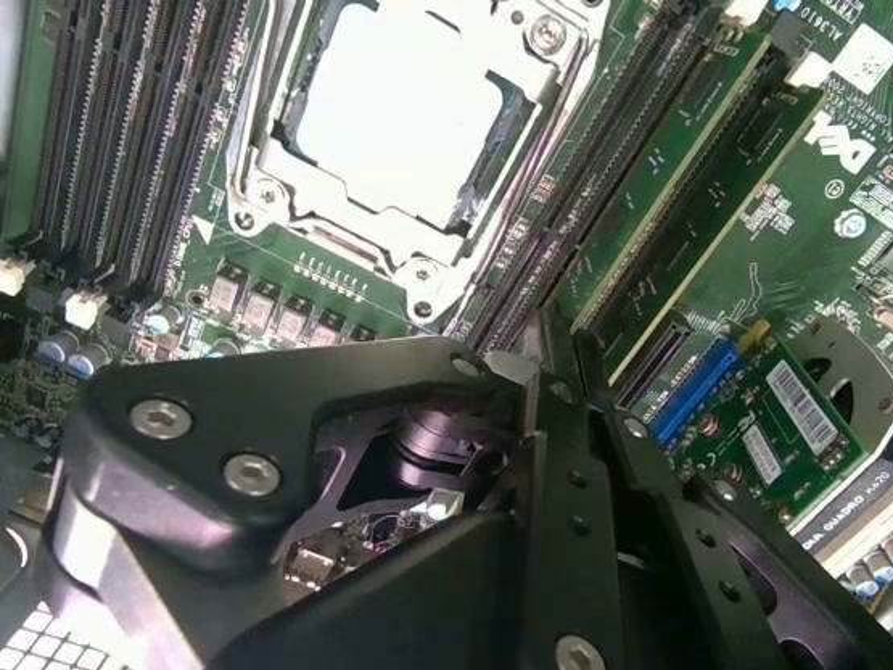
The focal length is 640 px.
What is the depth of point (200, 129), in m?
0.166
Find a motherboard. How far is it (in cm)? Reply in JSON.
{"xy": [720, 181], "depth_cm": 15.8}
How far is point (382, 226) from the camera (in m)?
0.175
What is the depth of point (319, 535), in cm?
23.3
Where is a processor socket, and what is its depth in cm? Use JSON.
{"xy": [415, 113], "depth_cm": 15.8}
